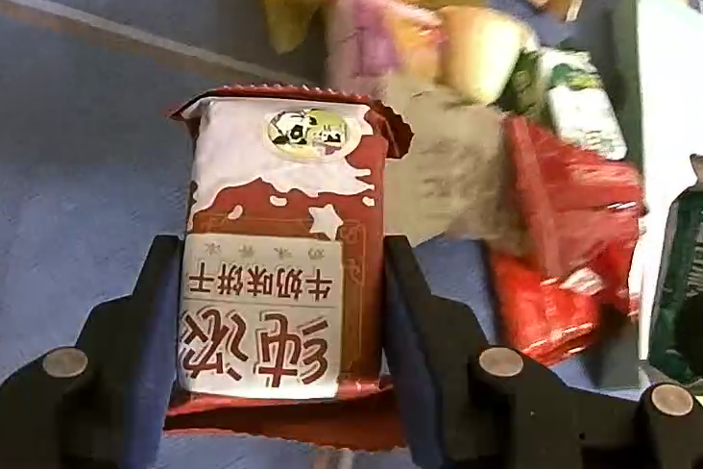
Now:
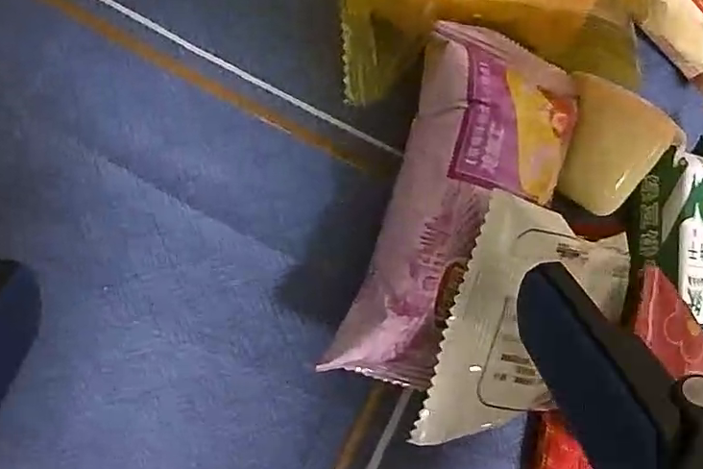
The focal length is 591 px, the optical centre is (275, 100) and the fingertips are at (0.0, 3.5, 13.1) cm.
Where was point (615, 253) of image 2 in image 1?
[493, 113]
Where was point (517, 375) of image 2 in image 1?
[439, 191]
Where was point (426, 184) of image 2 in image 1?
[342, 87]
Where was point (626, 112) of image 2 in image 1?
[478, 25]
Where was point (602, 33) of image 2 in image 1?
out of view
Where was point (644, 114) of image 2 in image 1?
[492, 23]
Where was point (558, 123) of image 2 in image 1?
[426, 36]
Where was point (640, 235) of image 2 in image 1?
[523, 112]
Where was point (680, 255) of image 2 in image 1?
[555, 114]
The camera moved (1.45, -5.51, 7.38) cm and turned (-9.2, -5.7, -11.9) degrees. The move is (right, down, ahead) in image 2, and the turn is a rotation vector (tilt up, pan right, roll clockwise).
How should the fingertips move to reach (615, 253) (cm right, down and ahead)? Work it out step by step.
Match in image 1: (493, 113)
Lens distortion: too large to triangulate
Depth ≈ 14.5 cm
Right of the camera ≈ 9.7 cm
Down from the camera ≈ 4.4 cm
From the fingertips = (right, down, depth) - fingertips = (9.7, 4.4, 14.5) - (0.0, 3.5, 13.1) = (9.7, 0.9, 1.4) cm
Between the fingers? no
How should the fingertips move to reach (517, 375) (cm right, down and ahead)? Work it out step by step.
Match in image 1: (439, 191)
Lens distortion: too large to triangulate
Depth ≈ 12.9 cm
Right of the camera ≈ 6.1 cm
Down from the camera ≈ 7.0 cm
From the fingertips = (right, down, depth) - fingertips = (6.1, 7.0, 12.9) - (0.0, 3.5, 13.1) = (6.1, 3.5, -0.2) cm
Between the fingers? no
